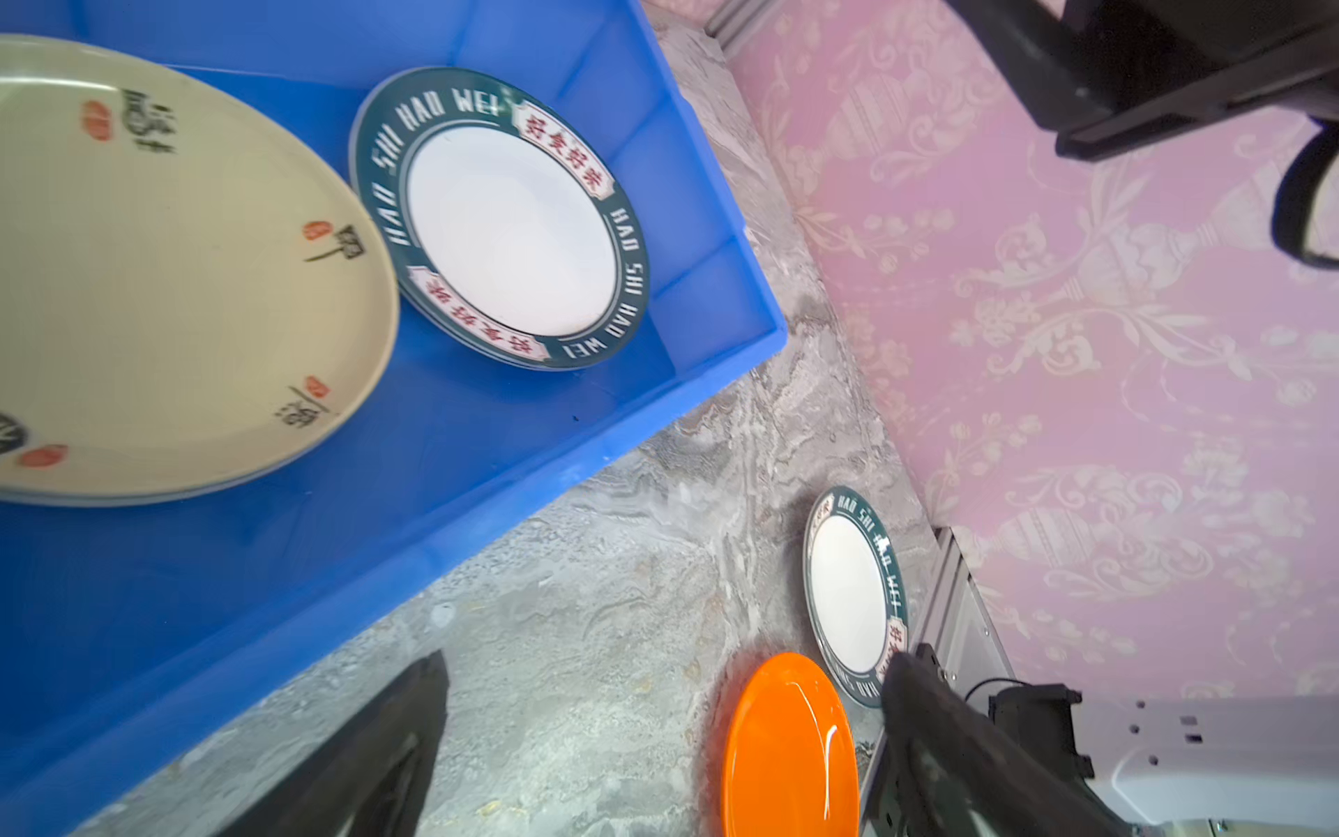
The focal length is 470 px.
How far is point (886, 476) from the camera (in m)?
0.590
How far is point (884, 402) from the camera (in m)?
0.686
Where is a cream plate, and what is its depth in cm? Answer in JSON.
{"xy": [202, 306], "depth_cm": 17.8}
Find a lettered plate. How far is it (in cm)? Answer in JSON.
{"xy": [499, 207], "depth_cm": 28.6}
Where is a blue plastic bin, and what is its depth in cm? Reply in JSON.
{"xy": [164, 608], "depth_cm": 16.0}
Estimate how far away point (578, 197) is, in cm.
32.5
